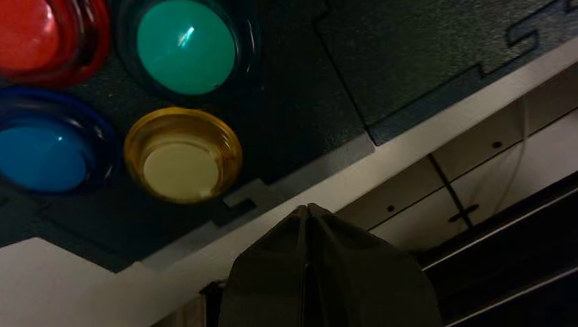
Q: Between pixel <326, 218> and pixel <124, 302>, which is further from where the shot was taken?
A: pixel <124, 302>
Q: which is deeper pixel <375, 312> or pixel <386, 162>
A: pixel <386, 162>
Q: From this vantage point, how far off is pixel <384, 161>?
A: approx. 226 mm
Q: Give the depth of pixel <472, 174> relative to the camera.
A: approx. 365 mm
